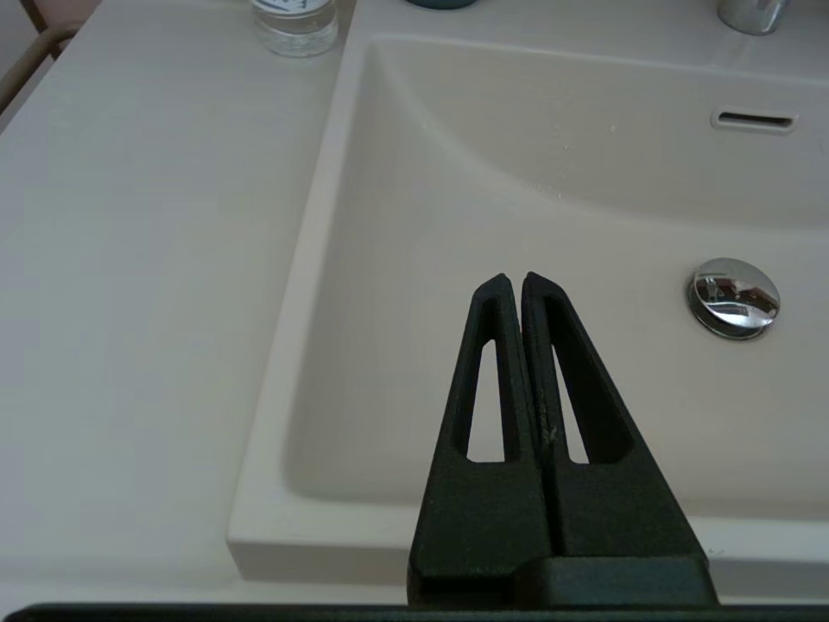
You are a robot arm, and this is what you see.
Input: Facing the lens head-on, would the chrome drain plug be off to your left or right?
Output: left
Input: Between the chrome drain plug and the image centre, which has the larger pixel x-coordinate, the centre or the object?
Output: the object
